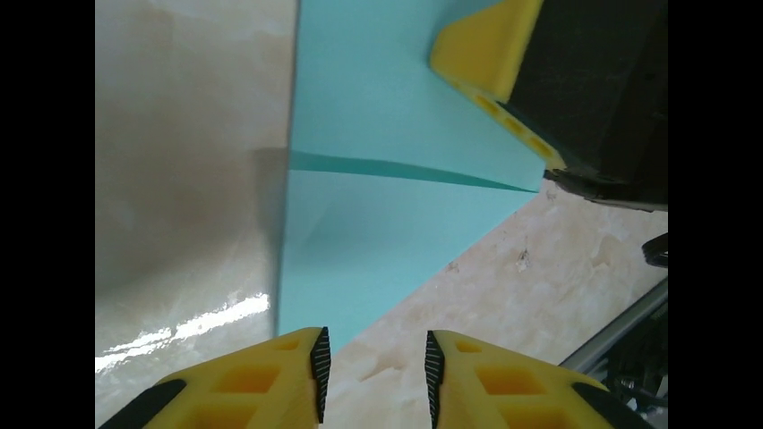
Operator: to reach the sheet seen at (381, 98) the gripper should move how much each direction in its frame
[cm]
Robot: right 0.1 cm, then up 5.3 cm, then forward 8.1 cm
